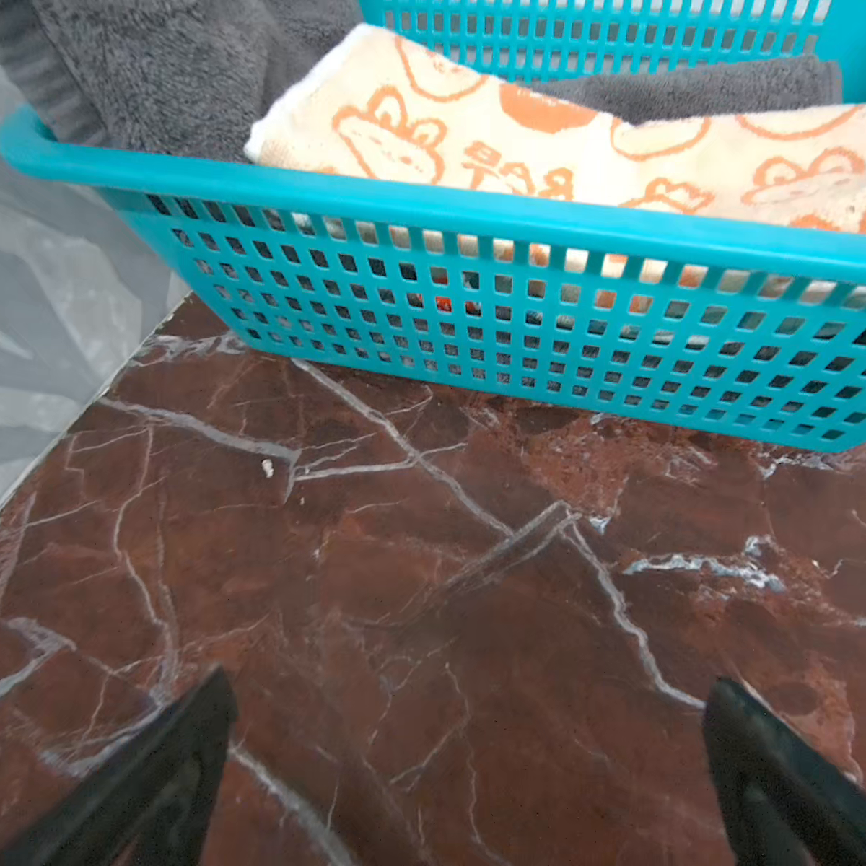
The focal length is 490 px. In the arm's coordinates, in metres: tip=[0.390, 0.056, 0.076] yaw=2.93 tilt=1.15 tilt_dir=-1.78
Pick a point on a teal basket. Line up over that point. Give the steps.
Teal basket: pixel (830, 335)
Going straight down, the gripper lands at: (464, 761)
Error right in the picture ≈ 0.110 m
Error up in the picture ≈ 0.090 m
Picture right, in the arm's axes = (cos(yaw), sin(yaw)) = (cos(2.93), sin(2.93)) = (-0.978, 0.210)
Picture up, in the arm's axes = (-sin(yaw), cos(yaw)) = (-0.210, -0.978)
Move = error right * picture right + error up * picture up = 0.110 * (-0.978, 0.210) + 0.090 * (-0.210, -0.978) = (-0.126, -0.065) m
Goal = tip + move = (0.390, 0.056) + (-0.126, -0.065) = (0.264, -0.009) m
Distance to move = sqrt((-0.126)^2 + (-0.065)^2) = 0.142 m
Lined up before moving (within 0.02 m)? 0.142 >= 0.02, so no
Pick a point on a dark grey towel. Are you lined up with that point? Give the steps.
Dark grey towel: pixel (792, 82)
Going straight down, the gripper lands at: (464, 761)
Error right in the picture ≈ 0.173 m
Error up in the picture ≈ 0.266 m
Picture right, in the arm's axes = (cos(yaw), sin(yaw)) = (cos(2.93), sin(2.93)) = (-0.978, 0.210)
Picture up, in the arm's axes = (-sin(yaw), cos(yaw)) = (-0.210, -0.978)
Move = error right * picture right + error up * picture up = 0.173 * (-0.978, 0.210) + 0.266 * (-0.210, -0.978) = (-0.225, -0.224) m
Goal = tip + move = (0.390, 0.056) + (-0.225, -0.224) = (0.165, -0.168) m
Distance to move = sqrt((-0.225)^2 + (-0.224)^2) = 0.317 m
Lined up (within 0.02 m)? 0.317 >= 0.02, so no
